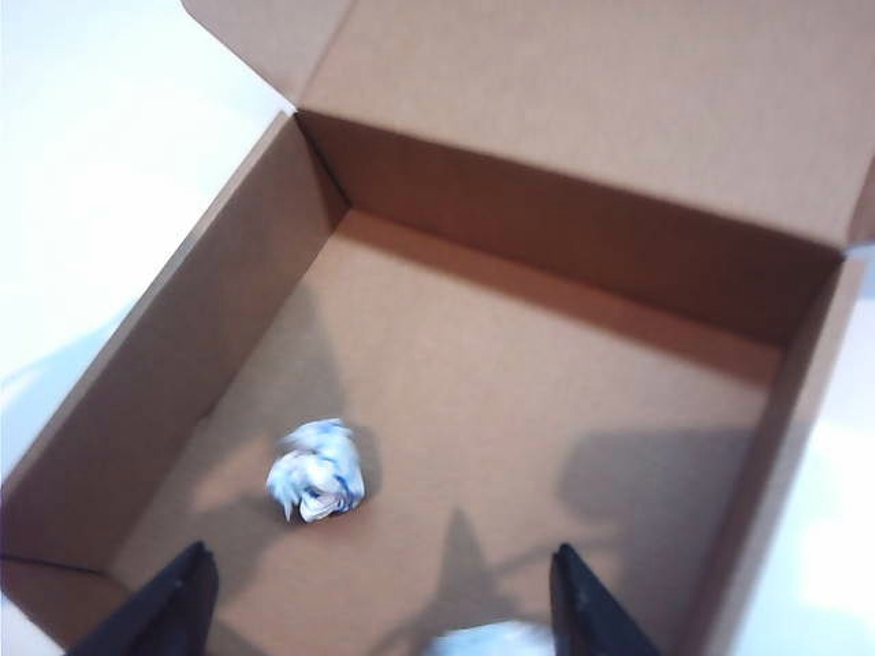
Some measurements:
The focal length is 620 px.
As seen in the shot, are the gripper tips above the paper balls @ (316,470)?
no
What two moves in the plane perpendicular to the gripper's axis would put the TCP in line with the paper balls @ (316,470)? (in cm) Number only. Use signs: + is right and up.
[-3.8, -7.6]
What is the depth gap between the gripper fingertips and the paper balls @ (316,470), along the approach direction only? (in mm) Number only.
97
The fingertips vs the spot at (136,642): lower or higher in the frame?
higher
